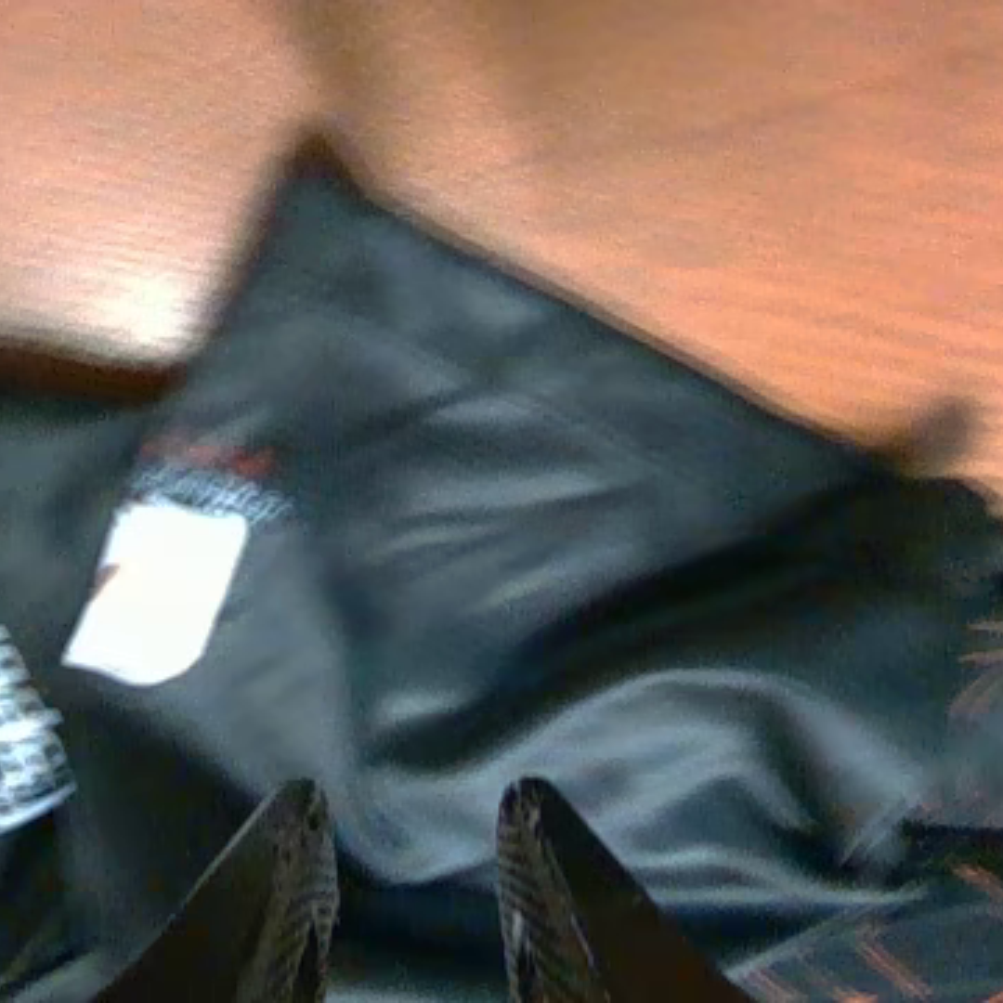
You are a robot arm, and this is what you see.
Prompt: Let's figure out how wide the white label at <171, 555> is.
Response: Probably around 2.5 cm.

